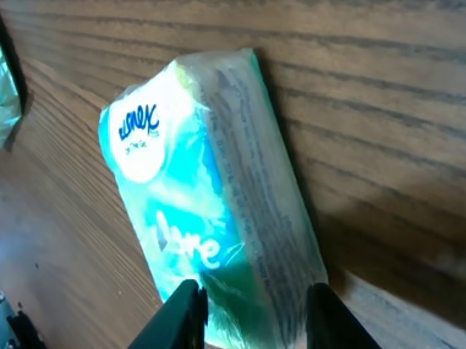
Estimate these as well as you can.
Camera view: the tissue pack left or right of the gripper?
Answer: Pretty sure it's left.
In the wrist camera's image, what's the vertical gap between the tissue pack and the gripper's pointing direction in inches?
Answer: Just 0.8 inches up.
